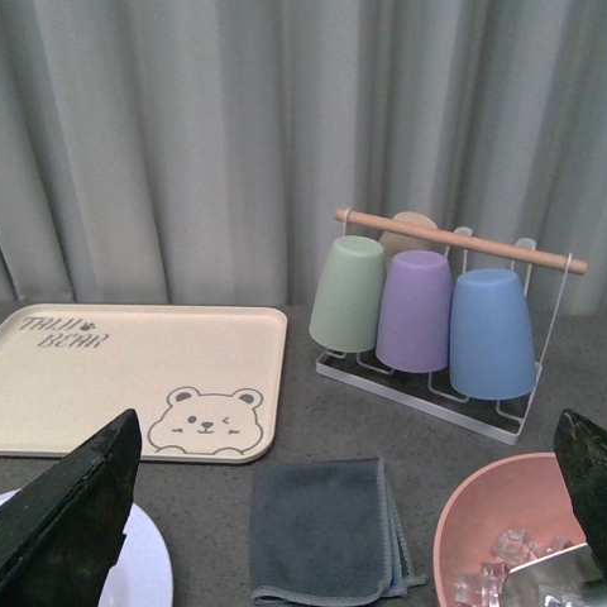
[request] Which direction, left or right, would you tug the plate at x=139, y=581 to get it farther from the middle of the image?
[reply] left
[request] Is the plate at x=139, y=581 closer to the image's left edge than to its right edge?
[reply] yes
